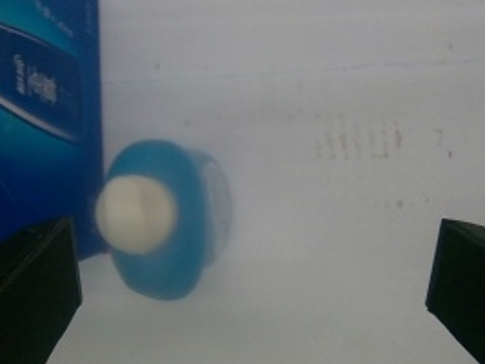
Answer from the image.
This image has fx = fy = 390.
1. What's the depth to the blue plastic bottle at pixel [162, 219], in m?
0.162 m
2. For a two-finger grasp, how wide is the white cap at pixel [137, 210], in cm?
3.3 cm
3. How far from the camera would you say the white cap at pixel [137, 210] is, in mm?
160 mm
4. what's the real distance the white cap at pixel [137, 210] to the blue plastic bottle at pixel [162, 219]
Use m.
0.011 m
